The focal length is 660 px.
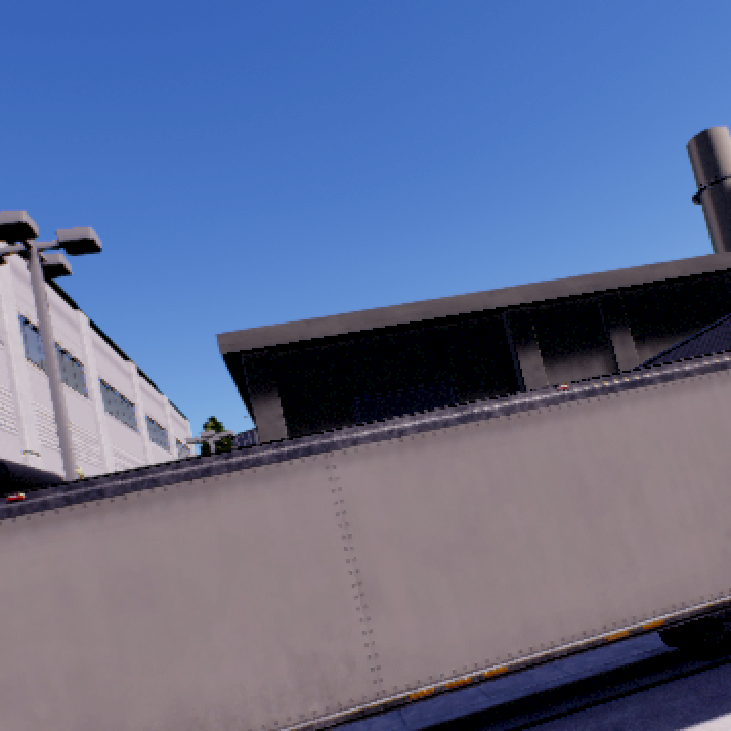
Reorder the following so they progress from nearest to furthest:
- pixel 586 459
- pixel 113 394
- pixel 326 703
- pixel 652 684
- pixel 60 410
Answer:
pixel 326 703
pixel 586 459
pixel 652 684
pixel 60 410
pixel 113 394

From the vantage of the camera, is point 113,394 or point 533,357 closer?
point 533,357

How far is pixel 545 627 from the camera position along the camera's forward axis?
20.9 ft

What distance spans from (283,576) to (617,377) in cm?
424

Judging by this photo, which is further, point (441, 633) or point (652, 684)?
point (652, 684)

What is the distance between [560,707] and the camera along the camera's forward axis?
8.08m

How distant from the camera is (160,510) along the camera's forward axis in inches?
255

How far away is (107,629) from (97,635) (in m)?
0.10

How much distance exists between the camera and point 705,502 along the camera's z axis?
684cm

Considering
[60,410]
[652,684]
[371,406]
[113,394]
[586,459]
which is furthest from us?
[113,394]

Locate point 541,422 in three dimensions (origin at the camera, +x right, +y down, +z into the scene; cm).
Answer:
(195, 65, 697)

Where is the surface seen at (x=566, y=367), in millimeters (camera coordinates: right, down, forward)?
(7986, 174, 25155)

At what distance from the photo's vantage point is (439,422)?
22.6ft

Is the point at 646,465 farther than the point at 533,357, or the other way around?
the point at 533,357

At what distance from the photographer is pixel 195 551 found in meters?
6.38

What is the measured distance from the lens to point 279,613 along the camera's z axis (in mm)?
6260

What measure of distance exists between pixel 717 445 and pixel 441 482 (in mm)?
3285

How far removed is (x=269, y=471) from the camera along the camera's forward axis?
6.63m

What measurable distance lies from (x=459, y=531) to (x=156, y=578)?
9.73 feet

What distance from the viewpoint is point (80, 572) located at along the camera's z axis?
20.6 feet

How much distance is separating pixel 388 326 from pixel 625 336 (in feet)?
31.5

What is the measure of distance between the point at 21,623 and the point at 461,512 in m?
4.20

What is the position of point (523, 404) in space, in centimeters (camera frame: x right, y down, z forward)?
(175, 45, 700)
